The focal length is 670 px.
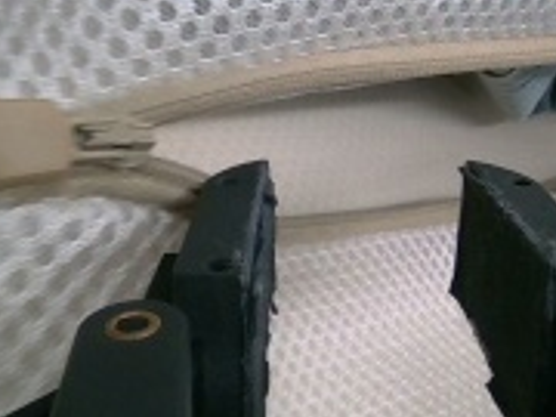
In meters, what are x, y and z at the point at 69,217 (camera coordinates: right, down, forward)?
(-0.029, 0.001, 0.094)

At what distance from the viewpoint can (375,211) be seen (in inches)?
6.40

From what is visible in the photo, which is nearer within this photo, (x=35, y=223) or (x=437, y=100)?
(x=35, y=223)

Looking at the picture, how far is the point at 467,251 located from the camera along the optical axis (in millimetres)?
99

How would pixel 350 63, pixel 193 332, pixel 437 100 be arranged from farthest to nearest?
pixel 437 100, pixel 350 63, pixel 193 332

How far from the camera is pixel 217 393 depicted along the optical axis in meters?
0.076

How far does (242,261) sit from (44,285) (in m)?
0.032

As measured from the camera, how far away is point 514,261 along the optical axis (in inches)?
3.22

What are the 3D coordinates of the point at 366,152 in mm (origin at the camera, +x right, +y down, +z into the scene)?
(22, -14, 166)

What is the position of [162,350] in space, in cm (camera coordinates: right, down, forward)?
(-1.1, 1.3, 6.5)

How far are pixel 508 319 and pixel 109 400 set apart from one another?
5.0 cm

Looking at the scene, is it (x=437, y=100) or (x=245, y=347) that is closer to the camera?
(x=245, y=347)

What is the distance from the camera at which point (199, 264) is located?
76 mm

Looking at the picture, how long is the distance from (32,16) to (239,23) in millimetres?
36

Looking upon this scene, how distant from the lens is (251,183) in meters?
0.099

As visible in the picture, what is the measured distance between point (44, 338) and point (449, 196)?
0.377 feet

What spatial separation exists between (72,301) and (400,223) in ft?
0.300

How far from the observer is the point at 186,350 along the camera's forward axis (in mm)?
65

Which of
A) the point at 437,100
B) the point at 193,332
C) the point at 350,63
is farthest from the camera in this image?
the point at 437,100

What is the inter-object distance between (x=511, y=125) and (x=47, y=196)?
5.77 inches

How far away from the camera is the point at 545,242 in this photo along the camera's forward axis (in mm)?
77

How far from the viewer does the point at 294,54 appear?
0.130 metres

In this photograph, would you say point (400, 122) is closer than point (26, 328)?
No
